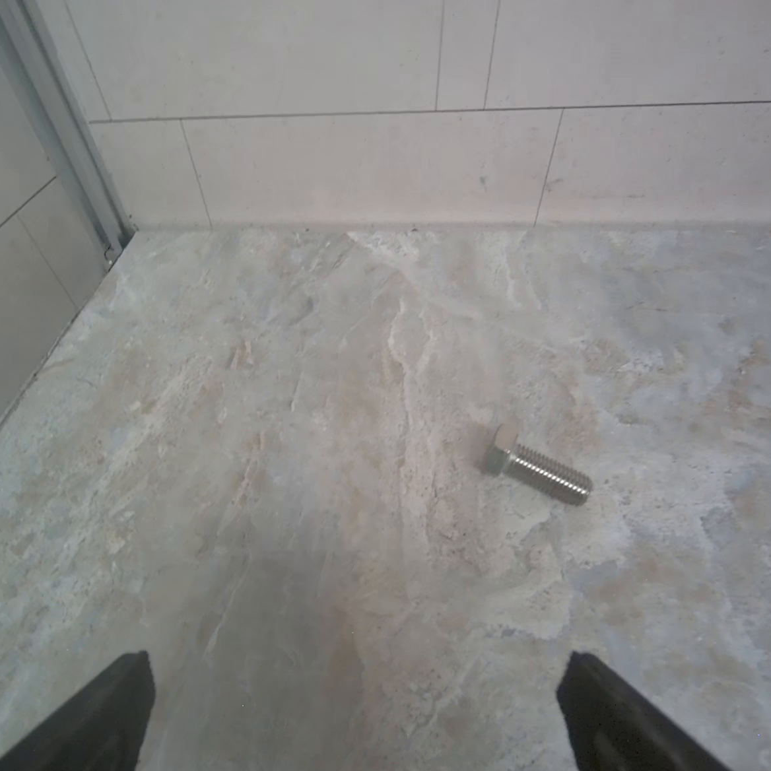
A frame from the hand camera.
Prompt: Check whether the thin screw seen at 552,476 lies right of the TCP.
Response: yes

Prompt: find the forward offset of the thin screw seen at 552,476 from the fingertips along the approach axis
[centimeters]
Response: Around 11.1 centimeters forward.

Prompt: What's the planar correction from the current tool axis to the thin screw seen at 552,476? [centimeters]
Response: Go 9.2 centimeters right and 2.8 centimeters down.

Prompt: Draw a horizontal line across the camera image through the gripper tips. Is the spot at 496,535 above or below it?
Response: In the camera image, the spot at 496,535 is above the gripper tips.

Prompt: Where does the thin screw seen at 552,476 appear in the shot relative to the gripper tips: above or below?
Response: The thin screw seen at 552,476 appears above the gripper tips in the shot.

